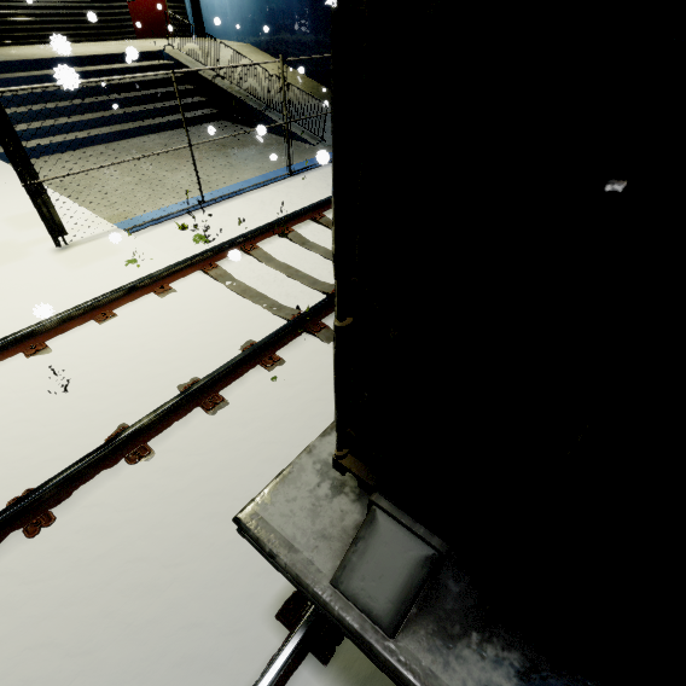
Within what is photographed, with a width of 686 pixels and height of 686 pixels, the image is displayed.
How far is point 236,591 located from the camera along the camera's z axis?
2.61 m

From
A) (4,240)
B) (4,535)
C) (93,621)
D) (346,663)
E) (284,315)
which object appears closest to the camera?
(346,663)

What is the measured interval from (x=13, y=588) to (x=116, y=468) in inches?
37.6

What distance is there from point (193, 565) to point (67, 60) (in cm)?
1404

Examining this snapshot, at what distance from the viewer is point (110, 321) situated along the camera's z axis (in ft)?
15.6

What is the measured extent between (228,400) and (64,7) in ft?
52.1

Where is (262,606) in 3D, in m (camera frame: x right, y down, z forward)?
(-0.53, 1.76, 2.53)

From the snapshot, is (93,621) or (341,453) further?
(93,621)

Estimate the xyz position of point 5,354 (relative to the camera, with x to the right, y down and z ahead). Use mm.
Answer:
(-3606, 134, 4289)

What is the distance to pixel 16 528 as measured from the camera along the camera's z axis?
2917mm

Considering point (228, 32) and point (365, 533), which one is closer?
point (365, 533)

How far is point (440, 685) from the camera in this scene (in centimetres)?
115

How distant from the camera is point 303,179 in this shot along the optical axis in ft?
27.2

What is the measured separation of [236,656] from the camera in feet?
7.65

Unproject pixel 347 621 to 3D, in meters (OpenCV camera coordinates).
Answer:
(0.02, 0.95, 1.28)

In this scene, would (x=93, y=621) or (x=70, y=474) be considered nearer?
(x=93, y=621)

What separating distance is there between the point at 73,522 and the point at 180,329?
90.4 inches

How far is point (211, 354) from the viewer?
14.3 ft

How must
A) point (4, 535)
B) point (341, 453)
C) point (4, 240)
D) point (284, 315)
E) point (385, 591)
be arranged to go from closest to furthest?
point (385, 591) < point (341, 453) < point (4, 535) < point (284, 315) < point (4, 240)

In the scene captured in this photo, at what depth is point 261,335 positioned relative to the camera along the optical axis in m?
4.62

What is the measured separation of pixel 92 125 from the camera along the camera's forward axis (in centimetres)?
1048

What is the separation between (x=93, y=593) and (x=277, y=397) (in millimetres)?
2000

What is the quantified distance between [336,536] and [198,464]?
222 cm
